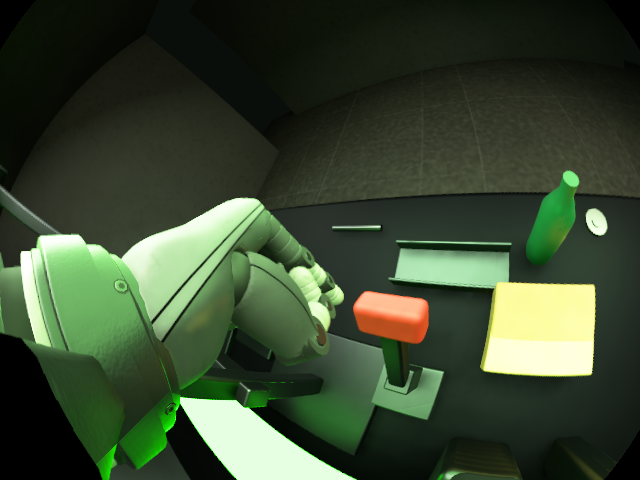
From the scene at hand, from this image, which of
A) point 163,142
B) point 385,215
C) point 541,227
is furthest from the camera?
point 163,142

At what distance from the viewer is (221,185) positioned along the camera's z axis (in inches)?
91.37

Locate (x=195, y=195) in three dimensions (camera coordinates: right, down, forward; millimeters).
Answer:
(-1314, -470, 2086)

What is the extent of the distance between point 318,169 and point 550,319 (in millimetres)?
2178

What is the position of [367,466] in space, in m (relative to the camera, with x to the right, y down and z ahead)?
(0.086, 0.410, 0.251)

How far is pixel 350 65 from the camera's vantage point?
7.478ft

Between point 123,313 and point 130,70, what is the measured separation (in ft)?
9.537

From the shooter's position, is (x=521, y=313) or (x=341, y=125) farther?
(x=341, y=125)

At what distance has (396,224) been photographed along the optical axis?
46.8 cm

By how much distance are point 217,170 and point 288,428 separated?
8.180 feet

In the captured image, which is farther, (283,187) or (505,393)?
(283,187)

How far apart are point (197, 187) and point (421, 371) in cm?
245.2

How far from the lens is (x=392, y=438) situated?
26.4 centimetres

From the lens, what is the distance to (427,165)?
1.418m

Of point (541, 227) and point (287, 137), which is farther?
point (287, 137)

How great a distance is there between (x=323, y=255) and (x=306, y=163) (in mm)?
2019

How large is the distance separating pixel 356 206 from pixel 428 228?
0.201 meters

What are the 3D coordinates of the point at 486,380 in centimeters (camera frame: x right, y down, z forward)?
(25.9, 21.9, 23.2)

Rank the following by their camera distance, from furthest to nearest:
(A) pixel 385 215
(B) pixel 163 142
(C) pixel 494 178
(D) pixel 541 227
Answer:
(B) pixel 163 142 > (C) pixel 494 178 > (A) pixel 385 215 > (D) pixel 541 227

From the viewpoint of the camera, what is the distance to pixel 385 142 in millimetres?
1782

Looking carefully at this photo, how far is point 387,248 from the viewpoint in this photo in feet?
1.495

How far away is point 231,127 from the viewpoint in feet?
7.695

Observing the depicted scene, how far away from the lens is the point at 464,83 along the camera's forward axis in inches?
59.98
